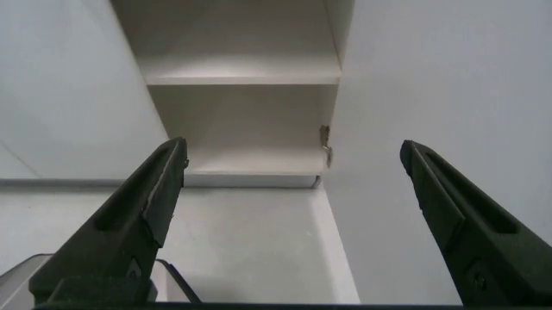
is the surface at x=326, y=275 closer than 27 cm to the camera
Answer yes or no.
No

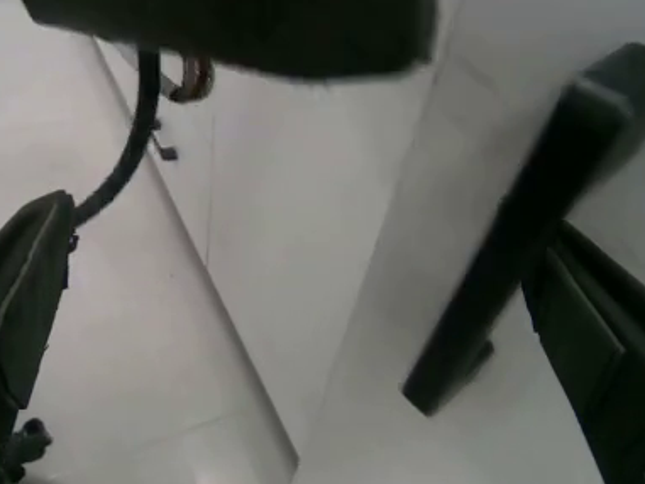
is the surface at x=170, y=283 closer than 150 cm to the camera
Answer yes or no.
Yes

